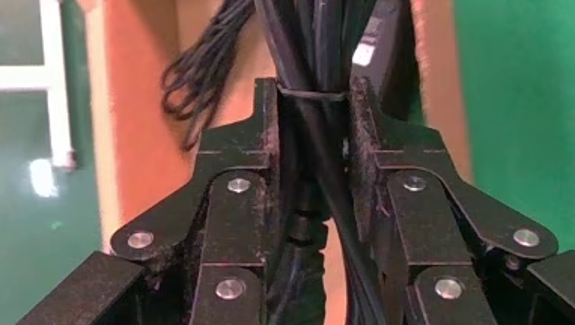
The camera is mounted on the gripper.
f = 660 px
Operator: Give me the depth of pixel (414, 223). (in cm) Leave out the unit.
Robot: 11.1
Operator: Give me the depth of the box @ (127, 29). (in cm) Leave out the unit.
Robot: 37.4
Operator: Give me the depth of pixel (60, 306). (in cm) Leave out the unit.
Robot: 9.6
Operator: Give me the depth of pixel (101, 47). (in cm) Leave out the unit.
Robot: 37.0
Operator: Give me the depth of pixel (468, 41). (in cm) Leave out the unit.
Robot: 28.1
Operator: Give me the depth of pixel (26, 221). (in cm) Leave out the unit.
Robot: 138.7
